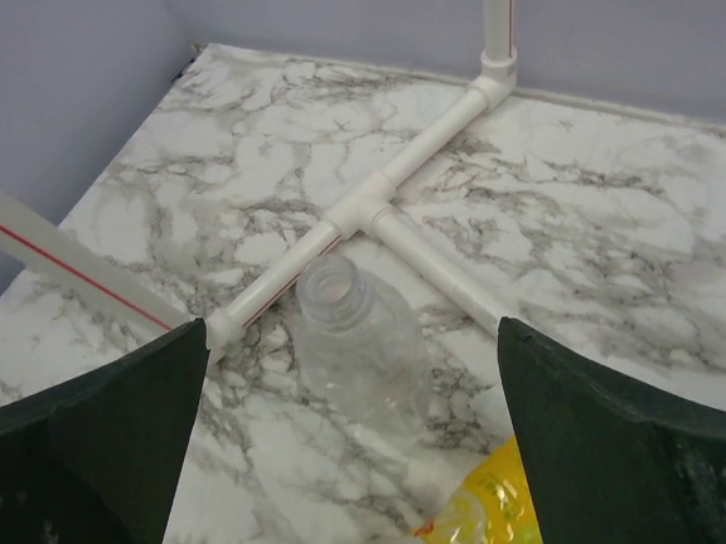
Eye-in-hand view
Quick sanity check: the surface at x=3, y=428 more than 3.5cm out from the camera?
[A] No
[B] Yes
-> [B]
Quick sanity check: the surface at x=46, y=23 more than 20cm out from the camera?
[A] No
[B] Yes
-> [B]
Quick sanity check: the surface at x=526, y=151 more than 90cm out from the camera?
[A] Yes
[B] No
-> [B]
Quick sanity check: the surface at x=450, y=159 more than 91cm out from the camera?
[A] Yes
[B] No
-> [B]
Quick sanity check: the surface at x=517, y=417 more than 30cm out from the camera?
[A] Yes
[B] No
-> [B]
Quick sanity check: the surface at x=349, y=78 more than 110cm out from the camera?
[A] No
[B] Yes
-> [A]
